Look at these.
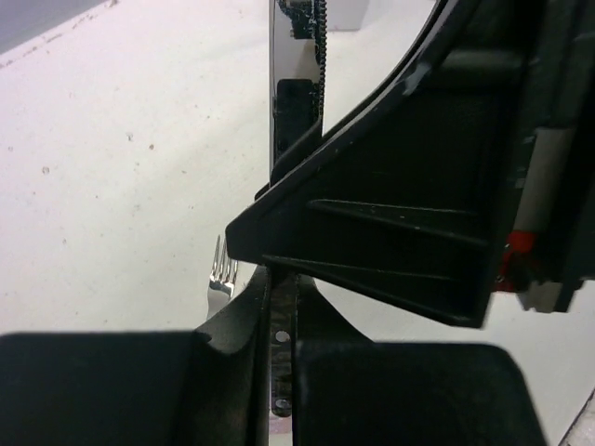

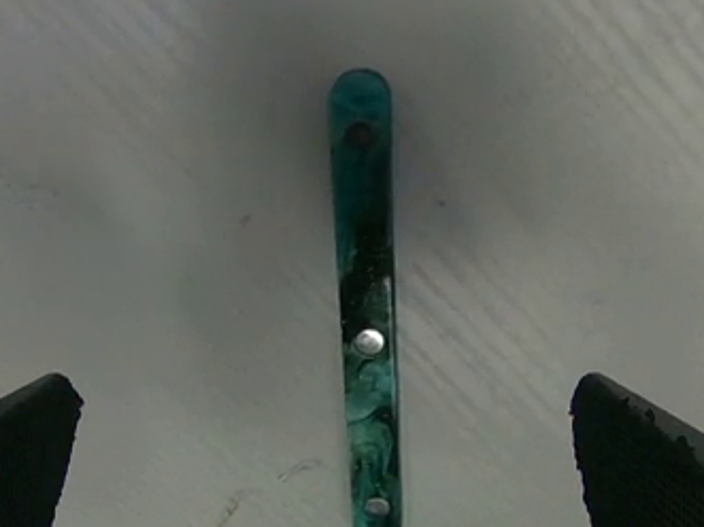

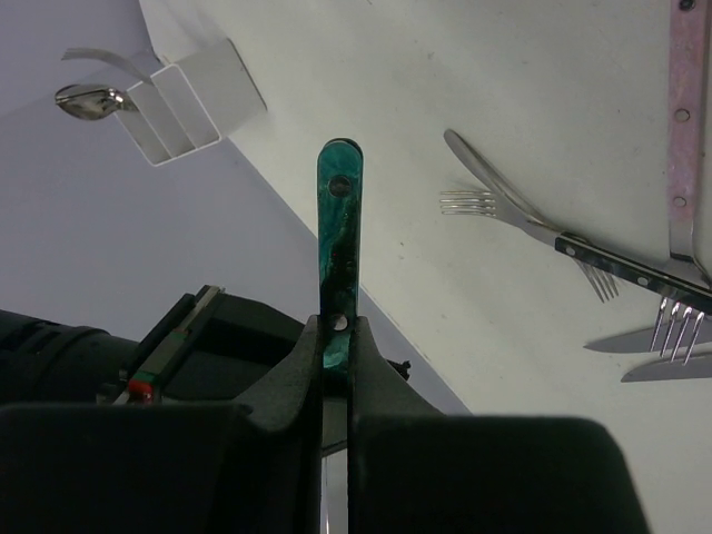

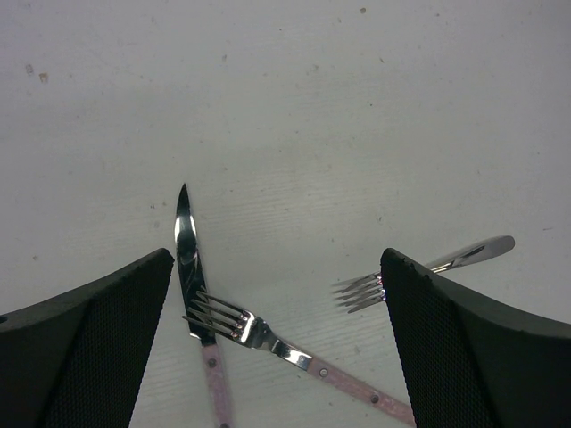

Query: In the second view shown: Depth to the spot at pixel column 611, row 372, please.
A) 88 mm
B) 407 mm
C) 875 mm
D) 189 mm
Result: D
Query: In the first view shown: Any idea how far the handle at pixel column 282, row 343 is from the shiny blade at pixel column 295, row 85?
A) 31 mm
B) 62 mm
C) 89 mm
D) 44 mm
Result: C
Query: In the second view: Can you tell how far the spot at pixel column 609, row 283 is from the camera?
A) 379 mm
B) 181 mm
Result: B
